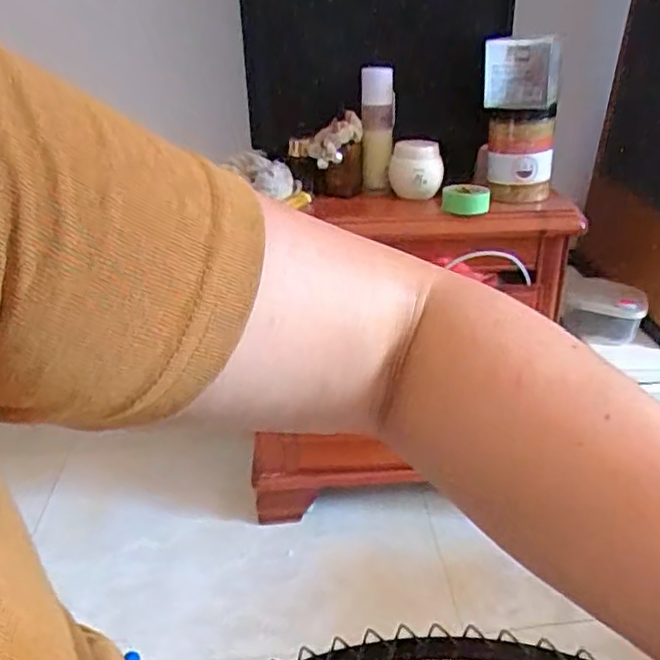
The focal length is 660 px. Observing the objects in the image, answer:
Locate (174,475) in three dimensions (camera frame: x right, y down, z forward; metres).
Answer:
(-0.257, 0.242, 1.112)

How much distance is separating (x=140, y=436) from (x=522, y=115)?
2.528 ft

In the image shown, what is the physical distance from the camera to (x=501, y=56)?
0.766 meters

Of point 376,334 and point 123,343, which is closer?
point 123,343

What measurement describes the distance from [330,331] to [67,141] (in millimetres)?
102

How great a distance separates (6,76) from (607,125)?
1.181 metres

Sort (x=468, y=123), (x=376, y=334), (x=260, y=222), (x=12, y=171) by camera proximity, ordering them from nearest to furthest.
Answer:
(x=12, y=171)
(x=260, y=222)
(x=376, y=334)
(x=468, y=123)

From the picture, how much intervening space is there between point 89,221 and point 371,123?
2.447 feet

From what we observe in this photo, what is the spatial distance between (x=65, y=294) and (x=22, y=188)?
0.096 ft

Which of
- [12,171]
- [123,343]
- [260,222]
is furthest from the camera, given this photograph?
[260,222]

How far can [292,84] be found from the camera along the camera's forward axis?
102.7cm

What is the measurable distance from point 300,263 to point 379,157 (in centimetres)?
70.4

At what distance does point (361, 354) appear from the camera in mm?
241

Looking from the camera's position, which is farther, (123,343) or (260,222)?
(260,222)

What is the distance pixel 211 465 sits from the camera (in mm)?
1091

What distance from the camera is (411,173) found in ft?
2.826

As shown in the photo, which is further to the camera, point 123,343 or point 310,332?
point 310,332

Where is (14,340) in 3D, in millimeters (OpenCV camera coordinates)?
(-84, 3, 180)

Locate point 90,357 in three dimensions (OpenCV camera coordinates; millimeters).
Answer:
(-67, 8, 189)

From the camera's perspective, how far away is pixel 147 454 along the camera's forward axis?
3.674 feet

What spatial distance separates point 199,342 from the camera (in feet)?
0.668

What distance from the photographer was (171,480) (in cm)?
111.6

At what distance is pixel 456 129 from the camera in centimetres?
92.5
